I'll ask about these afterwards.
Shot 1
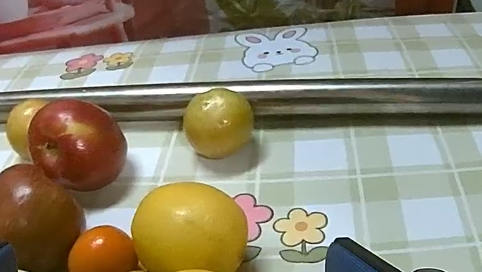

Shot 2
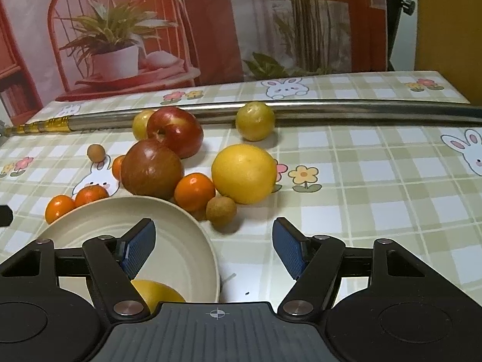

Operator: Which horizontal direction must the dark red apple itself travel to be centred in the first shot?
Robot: Right
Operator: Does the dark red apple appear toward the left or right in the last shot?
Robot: Left
